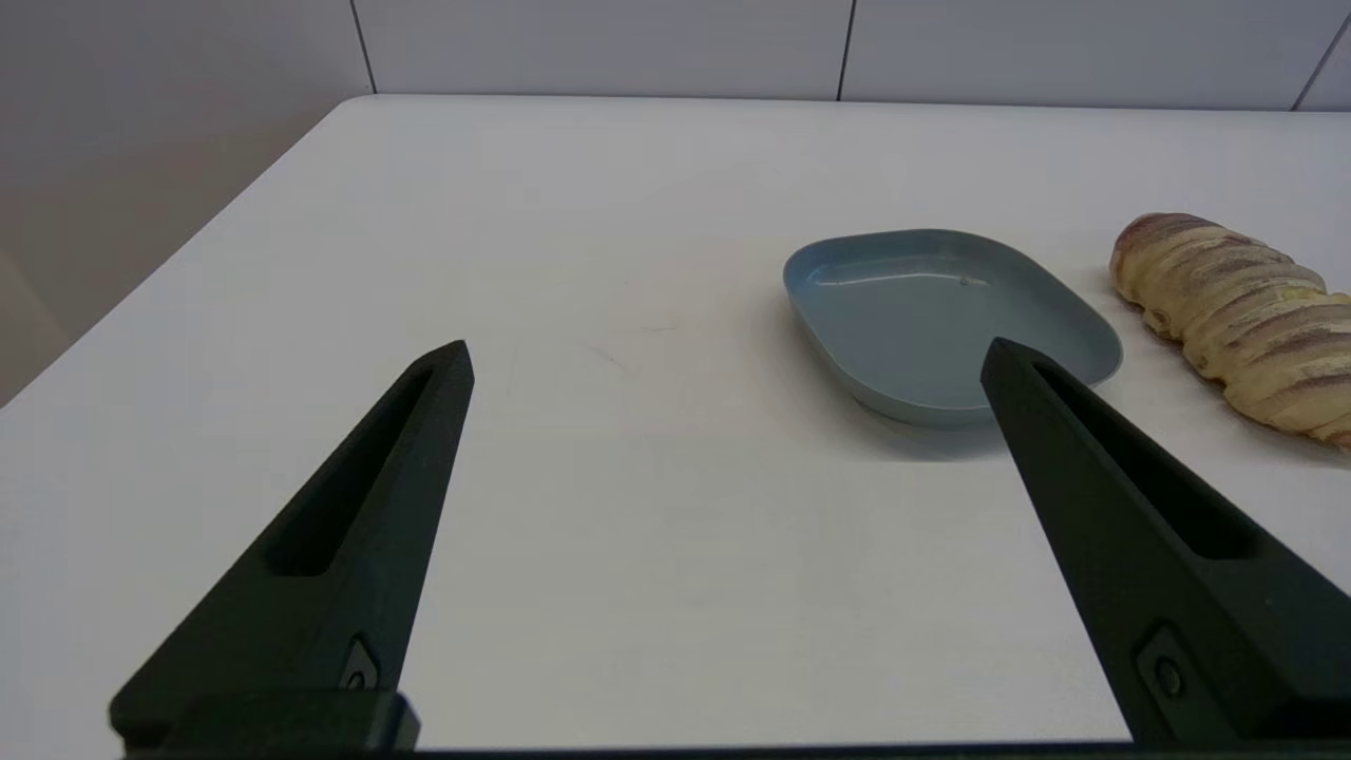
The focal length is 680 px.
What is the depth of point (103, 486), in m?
0.254
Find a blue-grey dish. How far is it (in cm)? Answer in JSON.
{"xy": [908, 297], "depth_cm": 35.0}
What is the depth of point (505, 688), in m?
0.198
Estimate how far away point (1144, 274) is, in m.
0.339
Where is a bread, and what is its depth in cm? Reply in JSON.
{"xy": [1226, 297], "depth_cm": 29.8}
